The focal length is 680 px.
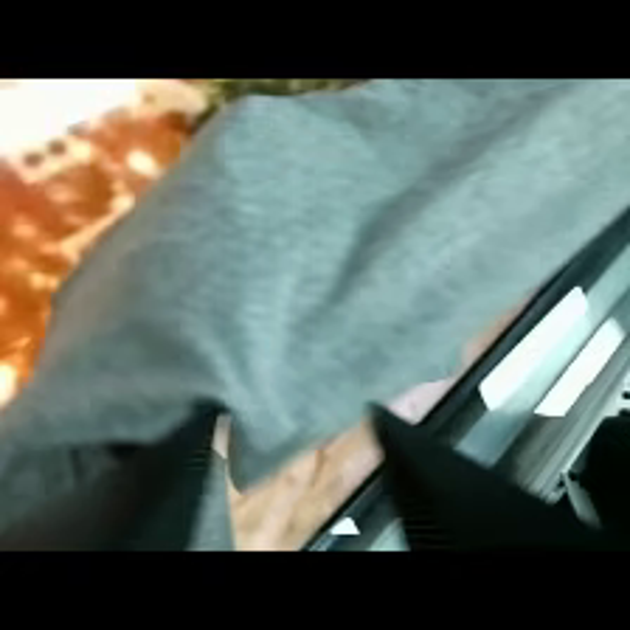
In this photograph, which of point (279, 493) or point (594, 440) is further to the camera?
point (594, 440)

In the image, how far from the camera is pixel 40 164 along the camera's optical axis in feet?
1.233

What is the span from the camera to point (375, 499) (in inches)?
20.56

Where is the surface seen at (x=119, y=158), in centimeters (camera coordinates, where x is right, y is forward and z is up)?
(-10.4, 40.2, 9.9)

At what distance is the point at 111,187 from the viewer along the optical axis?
397mm

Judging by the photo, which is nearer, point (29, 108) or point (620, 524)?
point (29, 108)

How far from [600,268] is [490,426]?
0.825 ft

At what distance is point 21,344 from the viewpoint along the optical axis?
363 mm

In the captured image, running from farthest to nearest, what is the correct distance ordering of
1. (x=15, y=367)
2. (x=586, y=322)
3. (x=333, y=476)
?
1. (x=586, y=322)
2. (x=333, y=476)
3. (x=15, y=367)

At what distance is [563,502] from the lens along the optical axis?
633mm

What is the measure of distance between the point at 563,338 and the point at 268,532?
37.3 centimetres

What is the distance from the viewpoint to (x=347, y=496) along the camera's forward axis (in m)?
0.509

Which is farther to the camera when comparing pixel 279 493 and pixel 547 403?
pixel 547 403

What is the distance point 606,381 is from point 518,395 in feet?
0.488

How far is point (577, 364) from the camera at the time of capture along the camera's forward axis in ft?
2.260

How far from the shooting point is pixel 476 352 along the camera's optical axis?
0.621 meters

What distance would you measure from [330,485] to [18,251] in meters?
0.272

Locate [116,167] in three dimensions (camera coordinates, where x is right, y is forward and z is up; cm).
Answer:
(-10.5, 40.0, 9.4)

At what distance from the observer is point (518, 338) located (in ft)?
2.124

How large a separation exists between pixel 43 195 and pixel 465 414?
1.269 feet

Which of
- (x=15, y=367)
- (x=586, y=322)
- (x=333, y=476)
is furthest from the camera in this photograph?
(x=586, y=322)

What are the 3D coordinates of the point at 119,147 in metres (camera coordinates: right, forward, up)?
(-0.104, 0.402, 0.106)

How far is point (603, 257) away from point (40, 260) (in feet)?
1.967
